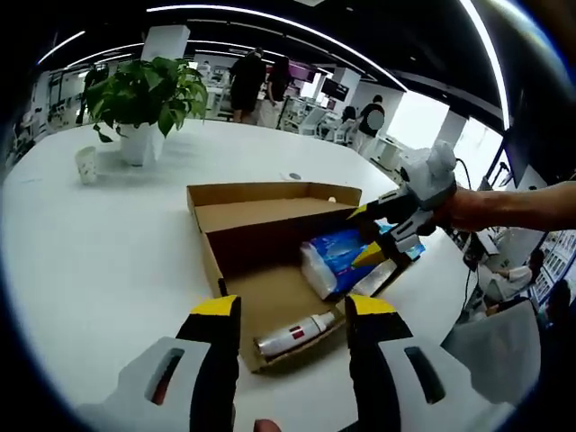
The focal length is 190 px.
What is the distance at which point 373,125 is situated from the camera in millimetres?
3308

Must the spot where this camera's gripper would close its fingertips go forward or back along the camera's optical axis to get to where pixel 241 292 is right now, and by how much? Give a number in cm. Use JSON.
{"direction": "forward", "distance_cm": 12.2}

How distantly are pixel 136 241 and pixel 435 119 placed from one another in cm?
595.8

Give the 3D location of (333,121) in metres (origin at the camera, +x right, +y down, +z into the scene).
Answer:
(0.719, -1.742, 3.192)

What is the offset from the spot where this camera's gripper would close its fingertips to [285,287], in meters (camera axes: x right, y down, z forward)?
(-0.011, 0.061, 0.152)

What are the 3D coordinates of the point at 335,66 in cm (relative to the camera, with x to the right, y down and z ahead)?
(147.5, -541.4, 527.1)

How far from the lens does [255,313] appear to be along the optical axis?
0.23 metres

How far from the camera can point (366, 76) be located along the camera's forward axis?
5175mm

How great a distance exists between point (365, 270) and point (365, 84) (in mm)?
7624

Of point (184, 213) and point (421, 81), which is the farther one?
point (421, 81)

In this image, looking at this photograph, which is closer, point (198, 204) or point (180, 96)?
point (198, 204)

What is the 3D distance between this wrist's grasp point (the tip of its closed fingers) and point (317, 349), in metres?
0.16

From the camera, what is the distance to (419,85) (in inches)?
144.63

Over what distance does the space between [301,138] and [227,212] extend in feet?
2.97

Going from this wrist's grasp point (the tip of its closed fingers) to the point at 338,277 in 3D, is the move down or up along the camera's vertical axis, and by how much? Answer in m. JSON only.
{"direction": "down", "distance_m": 0.043}

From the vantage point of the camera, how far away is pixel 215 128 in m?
0.79

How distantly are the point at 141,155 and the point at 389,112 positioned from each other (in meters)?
6.54

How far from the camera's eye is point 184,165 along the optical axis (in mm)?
459

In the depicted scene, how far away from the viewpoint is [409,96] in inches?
166.00

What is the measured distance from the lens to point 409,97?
4229 mm

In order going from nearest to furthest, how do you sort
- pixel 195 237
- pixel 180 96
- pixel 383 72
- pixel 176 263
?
pixel 176 263, pixel 195 237, pixel 180 96, pixel 383 72

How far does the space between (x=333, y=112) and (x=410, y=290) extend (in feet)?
13.08

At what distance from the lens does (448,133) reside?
133.25 inches

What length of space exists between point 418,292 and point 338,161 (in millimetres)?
710

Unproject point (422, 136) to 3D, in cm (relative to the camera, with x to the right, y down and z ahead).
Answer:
(355.0, -217.7, 408.9)

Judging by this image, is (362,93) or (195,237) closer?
(195,237)

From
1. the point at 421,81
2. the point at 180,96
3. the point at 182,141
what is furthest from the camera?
the point at 421,81
